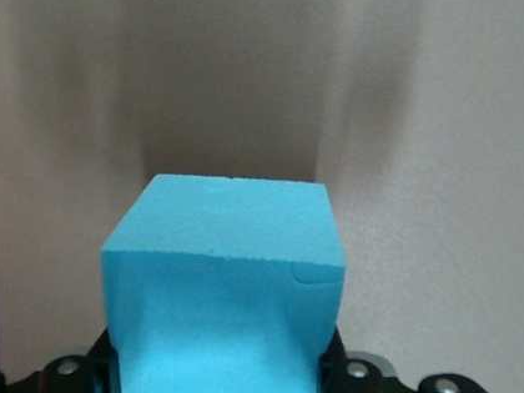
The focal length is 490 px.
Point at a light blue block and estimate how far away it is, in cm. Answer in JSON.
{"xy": [223, 268], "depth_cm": 11.5}
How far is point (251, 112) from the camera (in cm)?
18.3
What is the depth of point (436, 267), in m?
0.20
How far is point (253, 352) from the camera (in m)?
0.12
